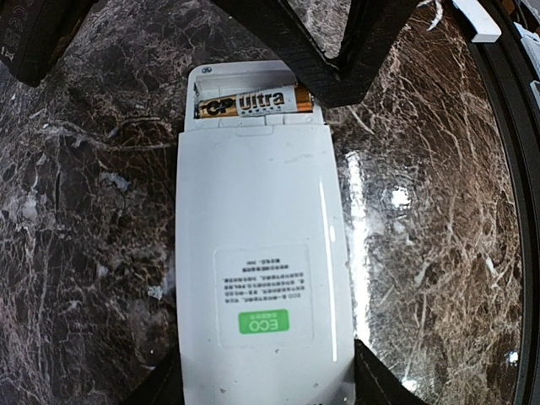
For the fingertips to be even with the battery near column 288, row 99, the arm must advance 5 cm.
In the gripper's camera frame, the direction toward the battery near column 288, row 99 is up.
